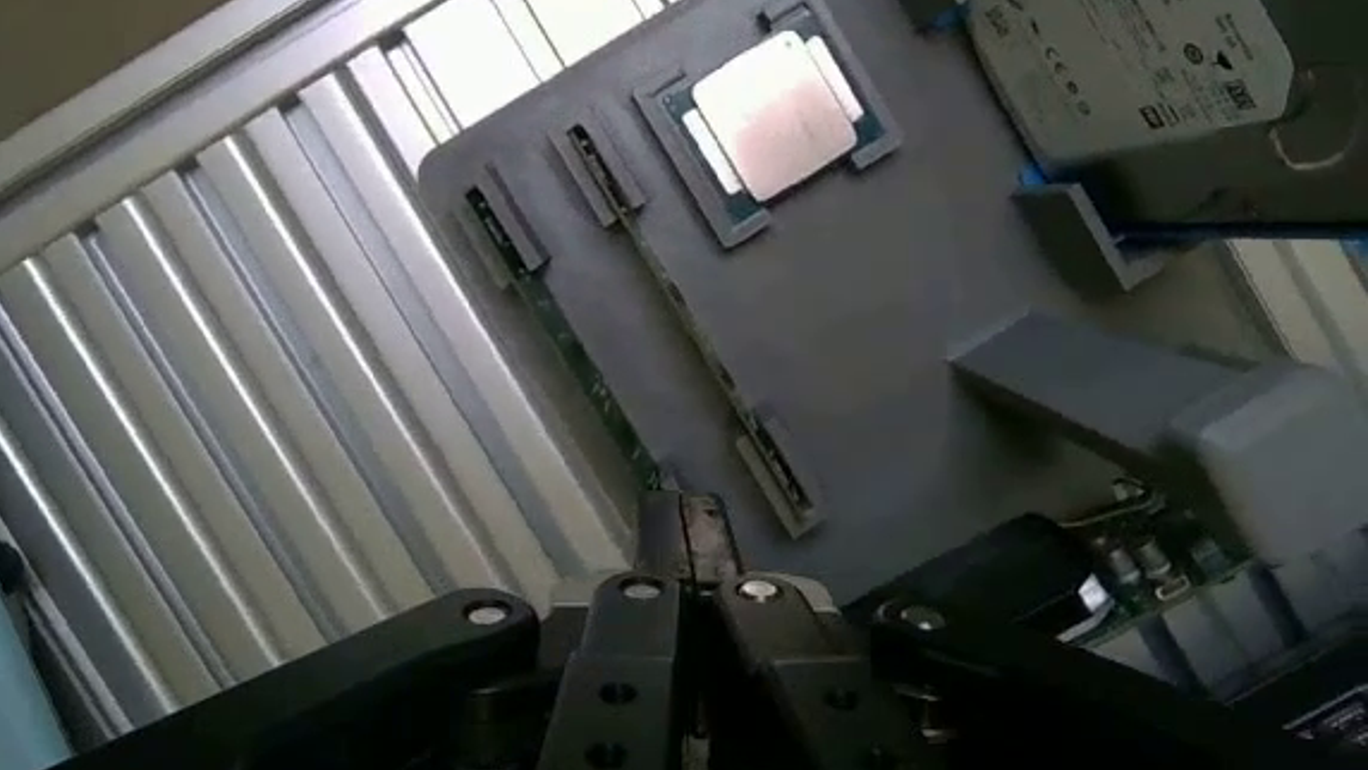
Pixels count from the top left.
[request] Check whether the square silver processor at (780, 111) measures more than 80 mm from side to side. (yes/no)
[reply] No.
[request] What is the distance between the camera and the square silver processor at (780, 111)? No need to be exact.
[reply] About 285 mm from the camera.
